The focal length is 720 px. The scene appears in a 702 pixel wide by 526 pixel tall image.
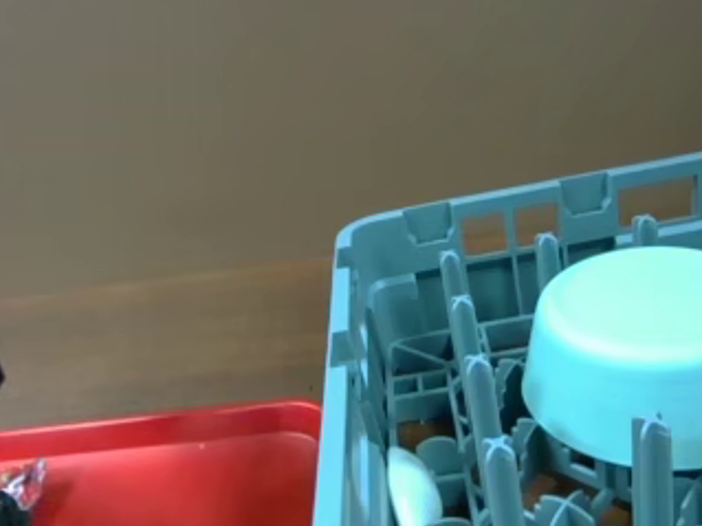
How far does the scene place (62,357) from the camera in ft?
1.918

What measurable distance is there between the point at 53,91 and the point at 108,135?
5.9 centimetres

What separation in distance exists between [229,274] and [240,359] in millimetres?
155

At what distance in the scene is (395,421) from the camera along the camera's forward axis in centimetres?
39.3

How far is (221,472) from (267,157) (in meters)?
0.305

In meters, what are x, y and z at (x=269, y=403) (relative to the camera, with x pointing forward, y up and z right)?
(0.433, -0.085, -0.049)

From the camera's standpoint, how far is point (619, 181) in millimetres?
415

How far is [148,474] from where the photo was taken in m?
0.417

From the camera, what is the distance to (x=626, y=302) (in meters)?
0.299

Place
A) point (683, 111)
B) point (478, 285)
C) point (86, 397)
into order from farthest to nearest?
point (683, 111) > point (86, 397) > point (478, 285)

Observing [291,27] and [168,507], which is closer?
[168,507]

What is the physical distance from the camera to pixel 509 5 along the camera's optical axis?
0.545 metres

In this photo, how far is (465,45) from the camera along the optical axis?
1.846 feet

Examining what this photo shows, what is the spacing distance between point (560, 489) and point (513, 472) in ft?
0.349

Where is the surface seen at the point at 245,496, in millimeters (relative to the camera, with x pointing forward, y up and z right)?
(381, -125, -56)

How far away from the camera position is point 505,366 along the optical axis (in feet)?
1.242

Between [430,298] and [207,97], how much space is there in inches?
11.40

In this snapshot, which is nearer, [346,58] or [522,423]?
[522,423]

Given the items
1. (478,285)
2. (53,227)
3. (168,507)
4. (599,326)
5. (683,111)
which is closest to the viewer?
(599,326)

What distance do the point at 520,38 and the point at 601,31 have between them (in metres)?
0.062

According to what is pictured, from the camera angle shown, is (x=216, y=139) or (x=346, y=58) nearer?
(x=346, y=58)

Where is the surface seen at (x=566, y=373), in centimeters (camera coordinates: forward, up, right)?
(29.4, -4.6, 9.0)

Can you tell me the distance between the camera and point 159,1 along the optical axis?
1.902 ft
